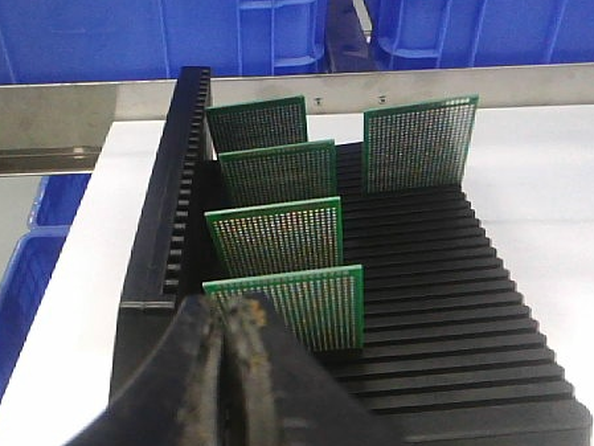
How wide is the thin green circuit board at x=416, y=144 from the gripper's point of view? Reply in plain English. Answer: Measured across, the thin green circuit board at x=416, y=144 comes to 62 millimeters.
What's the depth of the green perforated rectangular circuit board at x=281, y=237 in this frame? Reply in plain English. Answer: The green perforated rectangular circuit board at x=281, y=237 is at a depth of 300 millimeters.
